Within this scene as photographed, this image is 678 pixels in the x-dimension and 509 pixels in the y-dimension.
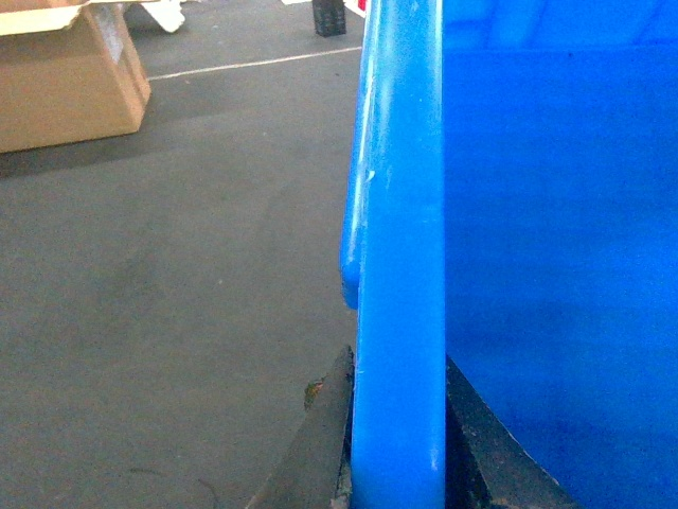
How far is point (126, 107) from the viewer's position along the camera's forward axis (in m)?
0.870

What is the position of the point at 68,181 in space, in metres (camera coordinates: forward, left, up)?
(0.798, 0.526, 0.155)

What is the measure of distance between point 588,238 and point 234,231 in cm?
51.7

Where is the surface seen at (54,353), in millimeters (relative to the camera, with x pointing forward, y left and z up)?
(507, 350, -106)

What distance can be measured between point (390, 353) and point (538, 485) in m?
0.029

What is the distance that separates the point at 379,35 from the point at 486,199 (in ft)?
0.564

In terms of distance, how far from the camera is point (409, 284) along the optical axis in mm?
74

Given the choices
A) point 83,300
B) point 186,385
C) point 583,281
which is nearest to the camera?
point 583,281

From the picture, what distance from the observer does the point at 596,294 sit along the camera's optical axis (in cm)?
22.5

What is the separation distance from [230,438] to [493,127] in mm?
351

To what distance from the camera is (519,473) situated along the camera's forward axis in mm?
64

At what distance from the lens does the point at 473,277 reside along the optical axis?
0.238 metres

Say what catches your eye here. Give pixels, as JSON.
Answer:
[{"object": "cardboard carton", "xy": [64, 86]}]

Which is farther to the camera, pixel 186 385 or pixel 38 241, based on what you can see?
pixel 38 241

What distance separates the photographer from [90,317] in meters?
0.546

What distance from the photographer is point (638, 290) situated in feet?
0.739

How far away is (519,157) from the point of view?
0.256m

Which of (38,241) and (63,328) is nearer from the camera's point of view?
(63,328)
